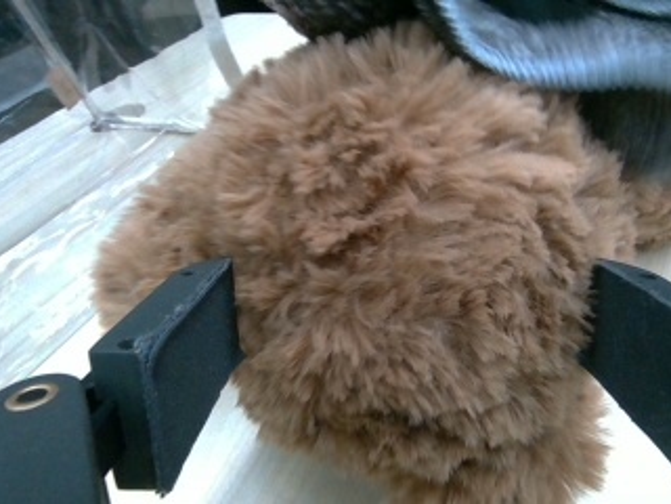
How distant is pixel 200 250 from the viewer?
10.2 cm

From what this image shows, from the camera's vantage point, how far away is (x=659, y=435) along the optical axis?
73mm

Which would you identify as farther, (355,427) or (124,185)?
(124,185)

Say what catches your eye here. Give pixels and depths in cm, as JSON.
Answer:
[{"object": "bear", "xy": [397, 211], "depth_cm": 8.4}]

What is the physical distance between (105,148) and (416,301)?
354 mm

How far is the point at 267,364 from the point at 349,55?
0.068 meters

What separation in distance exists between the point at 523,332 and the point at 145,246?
87mm

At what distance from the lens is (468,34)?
114 millimetres

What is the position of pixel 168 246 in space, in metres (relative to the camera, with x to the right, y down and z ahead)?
(-0.037, -0.001, 0.106)

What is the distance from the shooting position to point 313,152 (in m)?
0.090

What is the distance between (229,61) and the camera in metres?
0.264

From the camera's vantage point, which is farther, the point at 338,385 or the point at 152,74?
the point at 152,74

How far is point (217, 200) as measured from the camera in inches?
3.78

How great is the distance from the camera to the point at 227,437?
179 mm

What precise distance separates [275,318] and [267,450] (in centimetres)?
10.0

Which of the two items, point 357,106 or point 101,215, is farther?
point 101,215

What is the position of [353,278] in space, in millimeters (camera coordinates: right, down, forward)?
(4, 5, 87)

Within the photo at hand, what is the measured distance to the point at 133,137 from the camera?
1.237 feet
